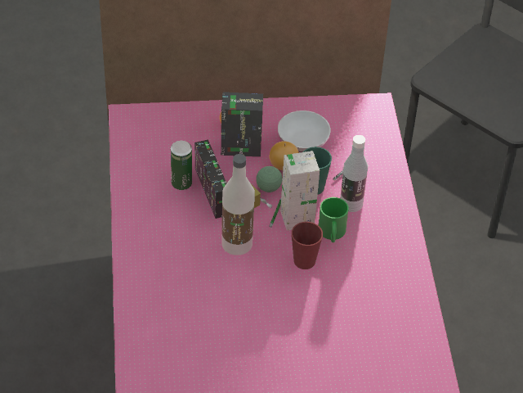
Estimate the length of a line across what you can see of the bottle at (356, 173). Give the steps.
True span ≈ 5.6 cm
Edge pixels: (343, 172), (366, 175)
Span in pixels = √((366 − 343)² + (175 − 172)²) = 23 px
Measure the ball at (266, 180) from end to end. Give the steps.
True span ≈ 6.6 cm
Edge pixels: (259, 188), (278, 169)
Span in pixels = √((278 − 259)² + (188 − 169)²) = 27 px
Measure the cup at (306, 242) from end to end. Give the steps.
True span ≈ 11.4 cm
Edge pixels: (306, 222), (306, 268)
Span in pixels = 268 − 222 = 46 px
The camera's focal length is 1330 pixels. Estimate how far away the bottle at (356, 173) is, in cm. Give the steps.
Distance from the camera = focal length × true span ÷ span in pixels = 1330 × 5.6 ÷ 23 = 323.8 cm
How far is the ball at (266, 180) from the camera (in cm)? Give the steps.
Distance from the camera = focal length × true span ÷ span in pixels = 1330 × 6.6 ÷ 27 = 325.1 cm
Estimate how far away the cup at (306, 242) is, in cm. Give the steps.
Distance from the camera = focal length × true span ÷ span in pixels = 1330 × 11.4 ÷ 46 = 329.6 cm
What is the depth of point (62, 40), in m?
5.071
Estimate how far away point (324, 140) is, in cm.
350.7
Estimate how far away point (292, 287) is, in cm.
320.0
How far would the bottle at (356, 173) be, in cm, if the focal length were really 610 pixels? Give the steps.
Distance from the camera = focal length × true span ÷ span in pixels = 610 × 5.6 ÷ 23 = 148.5 cm
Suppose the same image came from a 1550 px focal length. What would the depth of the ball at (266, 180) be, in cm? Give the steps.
Distance from the camera = focal length × true span ÷ span in pixels = 1550 × 6.6 ÷ 27 = 378.9 cm
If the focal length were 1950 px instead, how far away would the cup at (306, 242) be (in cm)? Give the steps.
Distance from the camera = focal length × true span ÷ span in pixels = 1950 × 11.4 ÷ 46 = 483.3 cm
